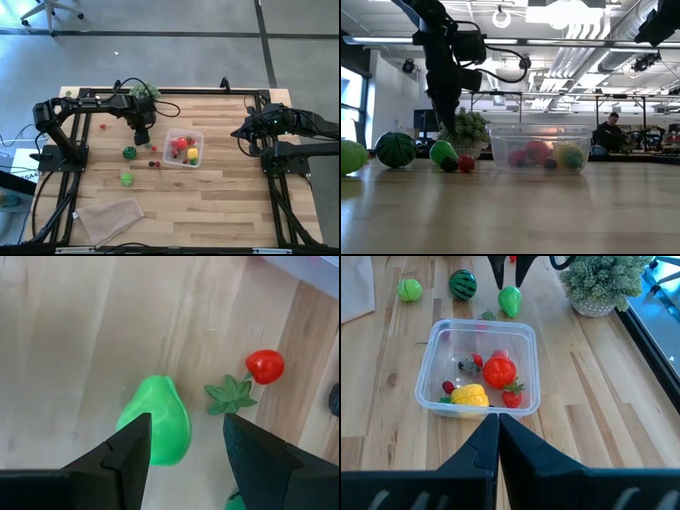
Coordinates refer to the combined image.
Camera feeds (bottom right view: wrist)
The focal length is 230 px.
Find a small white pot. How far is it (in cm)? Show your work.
Position in the image: (594, 309)
Endpoints: (572, 306), (610, 311)
Apparent size = √((610 - 572)² + (311 - 306)²) = 38 px
Physical size ≈ 7.5 cm
Distance = focal length · physical size / apparent size = 230 · 7.5 / 38 = 45.4 cm
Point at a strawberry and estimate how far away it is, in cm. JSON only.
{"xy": [513, 399], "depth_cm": 35.8}
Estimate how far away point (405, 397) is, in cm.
38.0
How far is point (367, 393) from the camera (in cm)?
38.3
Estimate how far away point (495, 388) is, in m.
0.38
